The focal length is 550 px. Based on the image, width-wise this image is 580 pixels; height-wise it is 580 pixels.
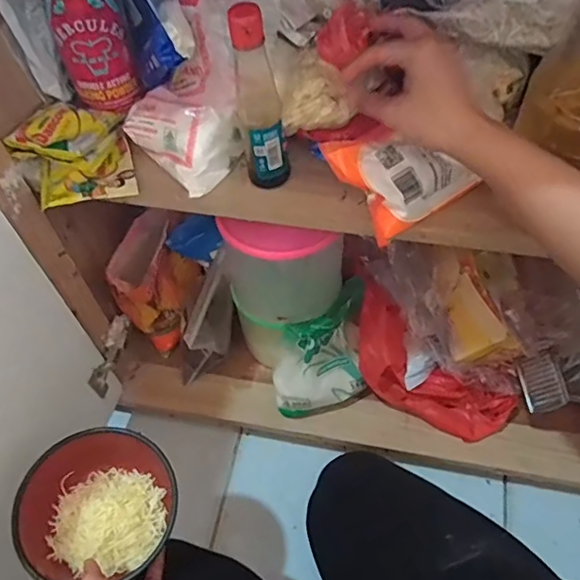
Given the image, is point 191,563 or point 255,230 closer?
point 191,563

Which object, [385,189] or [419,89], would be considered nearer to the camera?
[419,89]

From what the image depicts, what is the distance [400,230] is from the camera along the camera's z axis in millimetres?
490

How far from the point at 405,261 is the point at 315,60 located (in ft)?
1.045

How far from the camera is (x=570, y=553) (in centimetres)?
74.5

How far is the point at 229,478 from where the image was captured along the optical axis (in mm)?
809

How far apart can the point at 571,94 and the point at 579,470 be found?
1.777 feet

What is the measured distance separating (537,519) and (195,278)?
0.614 metres

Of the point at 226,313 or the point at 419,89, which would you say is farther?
the point at 226,313

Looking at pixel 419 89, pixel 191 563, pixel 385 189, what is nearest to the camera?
pixel 419 89

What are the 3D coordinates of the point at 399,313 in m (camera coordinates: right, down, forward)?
(0.144, 0.031, 0.723)

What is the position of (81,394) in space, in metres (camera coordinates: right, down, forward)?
(-0.272, 0.136, 0.701)

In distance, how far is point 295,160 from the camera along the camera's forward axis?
1.775 feet

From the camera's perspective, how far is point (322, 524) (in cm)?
67.6

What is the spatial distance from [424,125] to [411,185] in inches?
3.06

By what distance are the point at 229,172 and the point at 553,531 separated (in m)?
0.670

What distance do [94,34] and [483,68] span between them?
35.6 centimetres

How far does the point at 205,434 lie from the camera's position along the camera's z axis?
0.845 metres

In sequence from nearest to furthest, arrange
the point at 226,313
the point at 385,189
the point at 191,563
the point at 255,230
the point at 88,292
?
the point at 385,189 → the point at 191,563 → the point at 255,230 → the point at 88,292 → the point at 226,313

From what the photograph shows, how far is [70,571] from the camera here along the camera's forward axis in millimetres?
488

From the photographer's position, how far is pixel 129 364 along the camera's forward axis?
866 millimetres

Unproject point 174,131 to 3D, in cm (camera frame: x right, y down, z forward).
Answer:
(-10.7, -14.6, 51.7)

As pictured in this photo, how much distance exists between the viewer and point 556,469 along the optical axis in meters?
0.740
